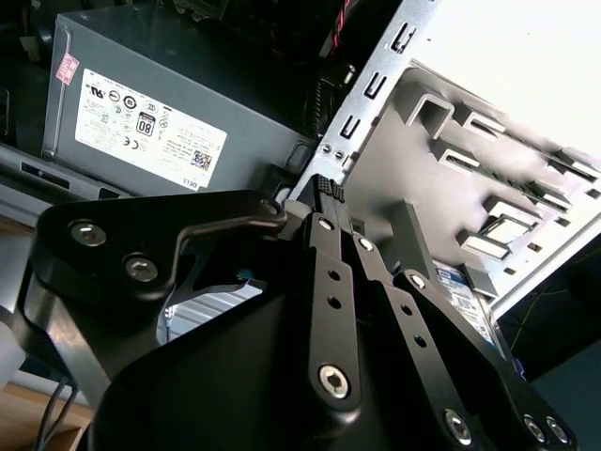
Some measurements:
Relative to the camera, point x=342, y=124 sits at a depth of 18 cm.
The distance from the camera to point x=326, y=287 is 9 cm.
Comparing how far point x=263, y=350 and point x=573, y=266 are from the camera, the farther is point x=573, y=266.
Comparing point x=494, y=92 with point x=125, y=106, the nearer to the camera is point x=125, y=106.
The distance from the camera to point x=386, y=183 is 38 cm.
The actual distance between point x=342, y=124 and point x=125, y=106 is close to 11 cm.
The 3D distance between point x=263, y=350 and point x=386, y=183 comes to 32 cm.
